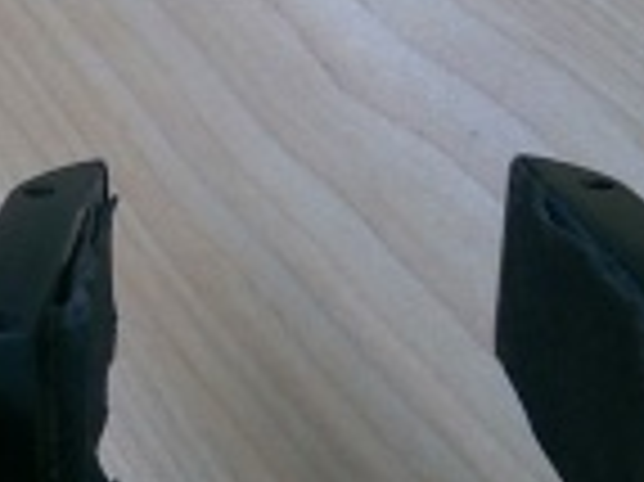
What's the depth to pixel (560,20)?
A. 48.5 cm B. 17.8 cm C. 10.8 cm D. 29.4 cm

B

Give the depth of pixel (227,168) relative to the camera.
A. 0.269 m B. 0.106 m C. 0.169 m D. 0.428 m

C

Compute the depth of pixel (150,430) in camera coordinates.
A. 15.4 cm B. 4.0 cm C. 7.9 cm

A

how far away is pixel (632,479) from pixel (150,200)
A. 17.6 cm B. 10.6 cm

B

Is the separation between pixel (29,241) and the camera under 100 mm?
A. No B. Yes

B

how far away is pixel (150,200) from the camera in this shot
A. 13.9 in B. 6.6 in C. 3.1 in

B

